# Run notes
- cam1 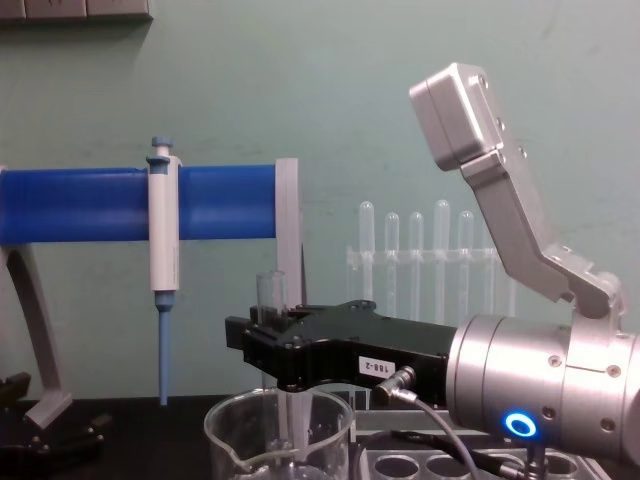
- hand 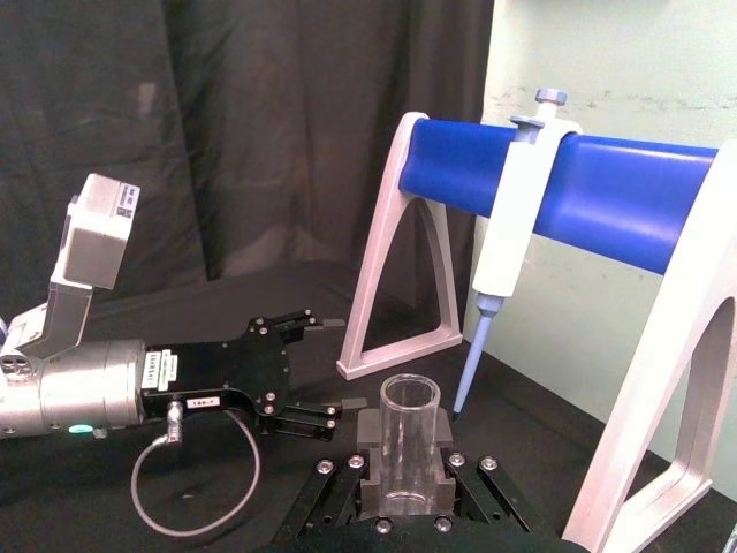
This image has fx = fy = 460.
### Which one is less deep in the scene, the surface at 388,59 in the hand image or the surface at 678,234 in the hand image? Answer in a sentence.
Depth-wise, of the surface at 388,59 in the hand image and the surface at 678,234 in the hand image, the nearer is the surface at 678,234 in the hand image.

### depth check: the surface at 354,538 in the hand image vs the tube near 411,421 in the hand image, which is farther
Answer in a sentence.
Between the surface at 354,538 in the hand image and the tube near 411,421 in the hand image, the object deeper in the scene is the tube near 411,421 in the hand image.

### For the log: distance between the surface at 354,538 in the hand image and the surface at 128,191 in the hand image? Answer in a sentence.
The Euclidean distance from the surface at 354,538 in the hand image to the surface at 128,191 in the hand image measures 19.5 cm.

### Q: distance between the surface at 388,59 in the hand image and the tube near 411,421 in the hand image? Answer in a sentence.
The segment joining the surface at 388,59 in the hand image and the tube near 411,421 in the hand image has a length of 70.0 cm.

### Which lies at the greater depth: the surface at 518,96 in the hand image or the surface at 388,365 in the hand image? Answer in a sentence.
Checking the surface at 518,96 in the hand image against the surface at 388,365 in the hand image, the farther from the camera turns out to be the surface at 518,96 in the hand image.

